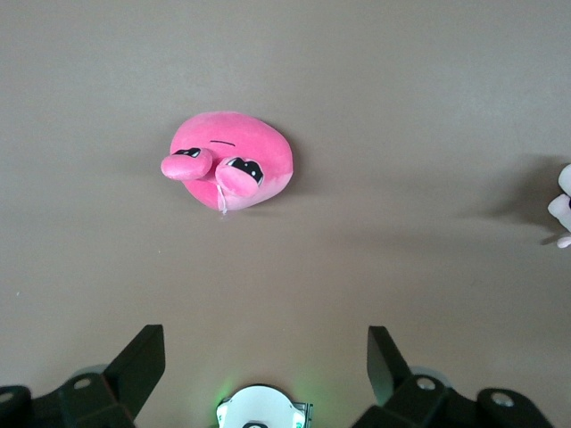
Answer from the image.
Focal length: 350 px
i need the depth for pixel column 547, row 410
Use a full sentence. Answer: Pixel column 547, row 410 has a depth from the camera of 66.1 centimetres.
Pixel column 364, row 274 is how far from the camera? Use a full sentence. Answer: Pixel column 364, row 274 appears at a camera distance of 61.7 centimetres.
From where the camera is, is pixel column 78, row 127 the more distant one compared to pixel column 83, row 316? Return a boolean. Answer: false
